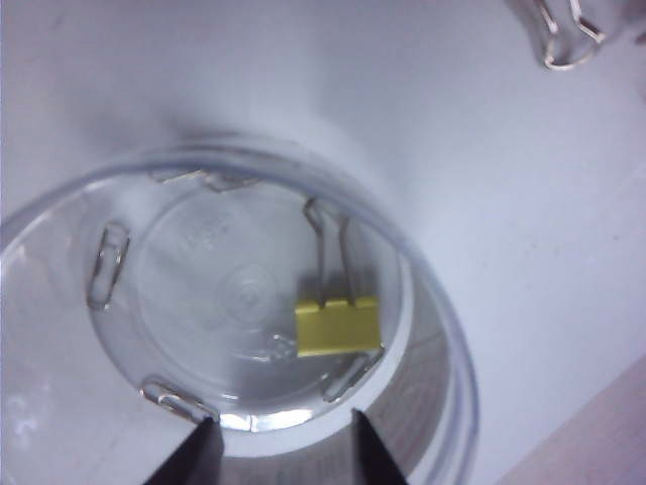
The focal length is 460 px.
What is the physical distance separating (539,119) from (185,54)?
4.00 inches

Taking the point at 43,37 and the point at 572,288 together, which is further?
the point at 572,288

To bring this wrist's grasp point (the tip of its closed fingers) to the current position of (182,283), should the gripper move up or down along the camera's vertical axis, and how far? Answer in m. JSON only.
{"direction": "up", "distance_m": 0.026}

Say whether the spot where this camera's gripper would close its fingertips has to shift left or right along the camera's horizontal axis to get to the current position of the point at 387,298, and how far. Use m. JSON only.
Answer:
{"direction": "right", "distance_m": 0.027}

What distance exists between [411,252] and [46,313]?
0.369 feet

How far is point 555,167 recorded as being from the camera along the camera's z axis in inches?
5.46

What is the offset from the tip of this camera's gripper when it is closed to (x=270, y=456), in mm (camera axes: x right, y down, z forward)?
(-12, 34, 61)

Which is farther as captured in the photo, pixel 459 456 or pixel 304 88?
pixel 459 456

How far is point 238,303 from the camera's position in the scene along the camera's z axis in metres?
0.142

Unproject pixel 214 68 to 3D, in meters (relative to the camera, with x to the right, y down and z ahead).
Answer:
(-0.032, -0.048, 0.125)

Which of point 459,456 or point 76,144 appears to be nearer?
point 76,144

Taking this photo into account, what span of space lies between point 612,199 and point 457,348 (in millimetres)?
67

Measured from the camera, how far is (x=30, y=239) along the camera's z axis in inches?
5.23

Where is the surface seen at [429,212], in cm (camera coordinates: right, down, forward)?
(3.0, -0.9, 14.0)

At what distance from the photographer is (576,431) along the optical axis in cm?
23.3

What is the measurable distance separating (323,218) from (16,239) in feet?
0.291

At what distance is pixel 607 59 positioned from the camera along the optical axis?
0.131 meters

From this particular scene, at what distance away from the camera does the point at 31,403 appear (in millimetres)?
149

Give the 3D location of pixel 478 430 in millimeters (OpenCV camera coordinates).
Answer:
(52, 66, 163)

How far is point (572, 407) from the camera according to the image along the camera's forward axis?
16.4 cm

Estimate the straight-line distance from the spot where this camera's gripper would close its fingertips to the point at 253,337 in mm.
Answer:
53

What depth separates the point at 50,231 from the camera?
132 millimetres

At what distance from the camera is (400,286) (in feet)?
0.471

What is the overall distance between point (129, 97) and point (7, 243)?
0.183 ft

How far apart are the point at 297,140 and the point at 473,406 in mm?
108
